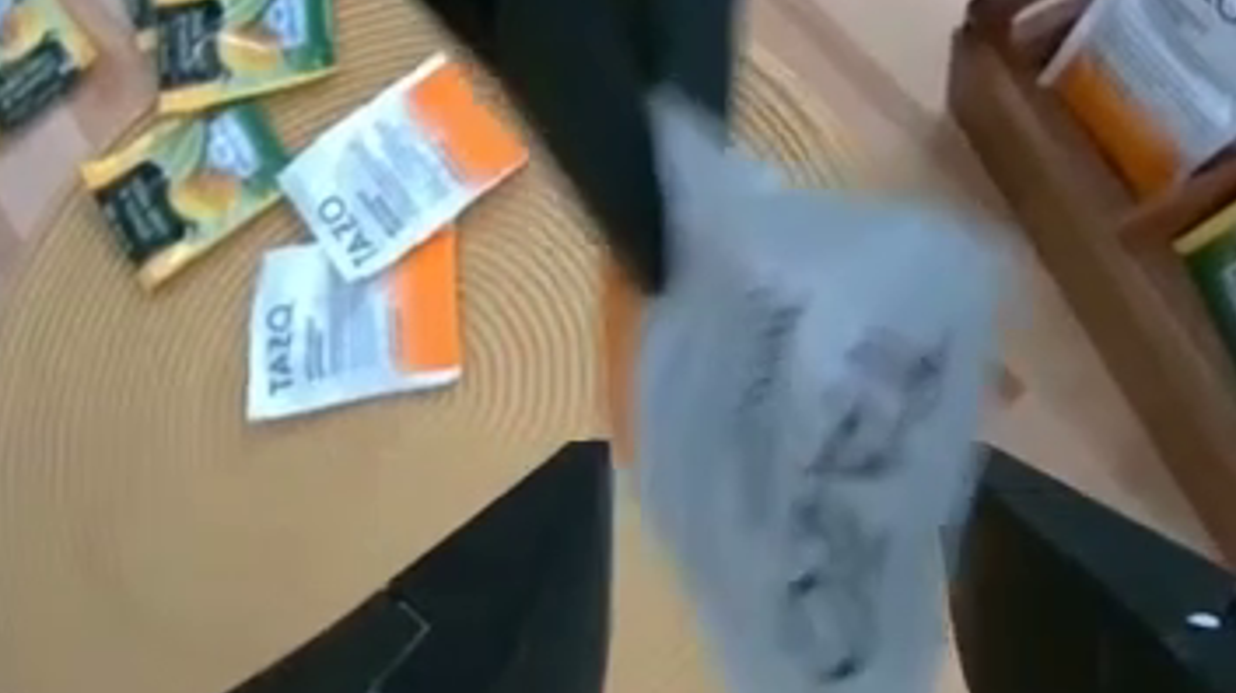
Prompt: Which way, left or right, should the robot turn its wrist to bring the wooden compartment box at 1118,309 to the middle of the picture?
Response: right

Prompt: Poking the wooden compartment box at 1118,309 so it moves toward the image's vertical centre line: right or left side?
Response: right

